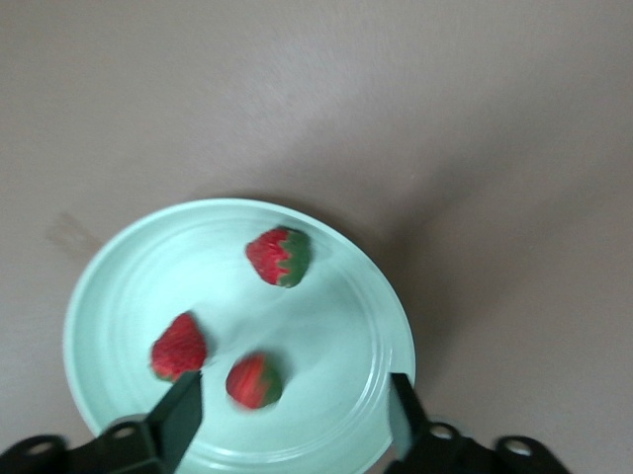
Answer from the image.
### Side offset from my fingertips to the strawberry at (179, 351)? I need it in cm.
About 6.8 cm left, I think.

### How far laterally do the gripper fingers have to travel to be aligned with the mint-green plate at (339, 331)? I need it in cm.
Maybe 2.2 cm right.

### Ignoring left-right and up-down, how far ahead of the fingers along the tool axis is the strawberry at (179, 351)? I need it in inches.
About 1.9 in, forward only.

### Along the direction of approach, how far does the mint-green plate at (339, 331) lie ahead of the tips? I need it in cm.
6.3 cm forward.

